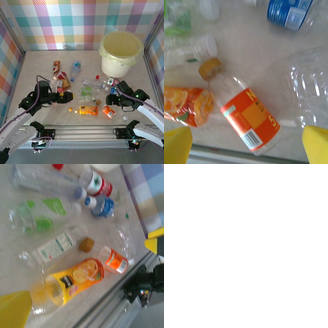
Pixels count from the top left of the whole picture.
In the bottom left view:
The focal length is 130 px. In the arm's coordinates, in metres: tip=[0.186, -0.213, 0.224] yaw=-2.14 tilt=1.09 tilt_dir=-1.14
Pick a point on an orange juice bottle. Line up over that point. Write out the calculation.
Orange juice bottle: at (70, 283)
Going straight down, the gripper lands at: (10, 299)
Offset right in the image: about 0.076 m
Offset up in the image: about 0.027 m
Image right, in the arm's axes = (cos(yaw), sin(yaw)) = (cos(-2.14), sin(-2.14)) = (-0.539, -0.842)
Image up, in the arm's axes = (-sin(yaw), cos(yaw)) = (0.842, -0.539)
Move = offset right * image right + offset up * image up = 0.076 * (-0.539, -0.842) + 0.027 * (0.842, -0.539) = (-0.018, -0.079) m
New position = tip + move = (0.186, -0.213) + (-0.018, -0.079) = (0.168, -0.292) m
Length of the move = sqrt((-0.018)^2 + (-0.079)^2) = 0.081 m
Lined up to begin with (within 0.02 m)? 0.081 >= 0.02, so no
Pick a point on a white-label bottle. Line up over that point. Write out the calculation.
White-label bottle: at (53, 248)
Going straight down, the gripper lands at: (10, 299)
Offset right in the image: about 0.033 m
Offset up in the image: about 0.084 m
Image right, in the arm's axes = (cos(yaw), sin(yaw)) = (cos(-2.14), sin(-2.14)) = (-0.539, -0.842)
Image up, in the arm's axes = (-sin(yaw), cos(yaw)) = (0.842, -0.539)
Move = offset right * image right + offset up * image up = 0.033 * (-0.539, -0.842) + 0.084 * (0.842, -0.539) = (0.053, -0.073) m
New position = tip + move = (0.186, -0.213) + (0.053, -0.073) = (0.239, -0.286) m
Length of the move = sqrt(0.053^2 + (-0.073)^2) = 0.090 m
Lined up to begin with (within 0.02 m)? 0.090 >= 0.02, so no
